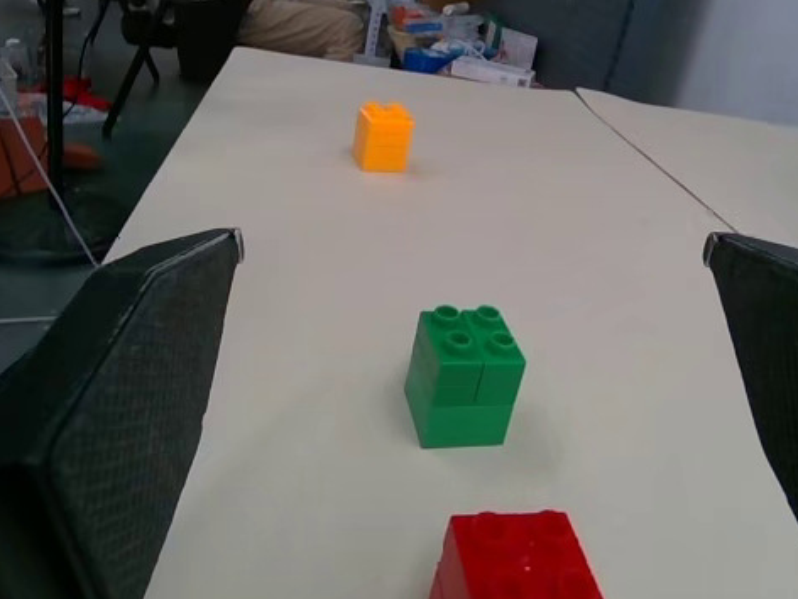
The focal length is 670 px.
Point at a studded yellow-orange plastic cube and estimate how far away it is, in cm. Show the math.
Location: (384, 126)
Edge pixels: (379, 172), (388, 105)
Span in the image = sqrt((388 - 379)**2 + (172 - 105)**2) = 68 px
Actual span ~ 4.6 cm
Depth = focal length * actual span / span in the image = 670 * 4.6 / 68 = 45.3 cm
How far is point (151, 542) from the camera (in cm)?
6.9
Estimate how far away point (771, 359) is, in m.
0.083
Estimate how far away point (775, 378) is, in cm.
8.2
